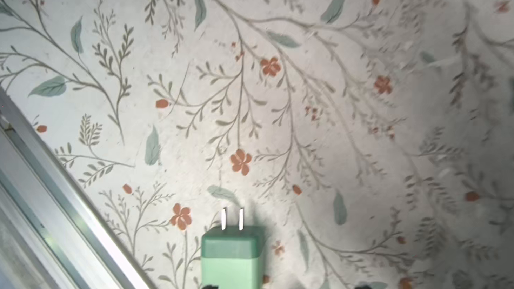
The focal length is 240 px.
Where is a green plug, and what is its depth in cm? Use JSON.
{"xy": [232, 269], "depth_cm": 16.1}
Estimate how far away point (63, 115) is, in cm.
19.5
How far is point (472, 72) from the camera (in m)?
0.179
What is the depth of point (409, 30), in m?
0.182
